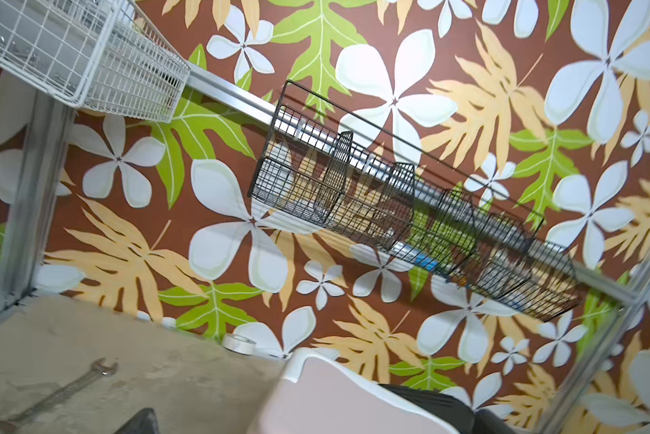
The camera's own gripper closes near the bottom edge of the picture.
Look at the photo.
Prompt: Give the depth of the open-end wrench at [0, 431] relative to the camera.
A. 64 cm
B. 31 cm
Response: B

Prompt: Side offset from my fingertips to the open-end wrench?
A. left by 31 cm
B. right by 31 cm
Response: A

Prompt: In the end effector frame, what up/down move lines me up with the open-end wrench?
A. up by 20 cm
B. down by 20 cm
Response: B

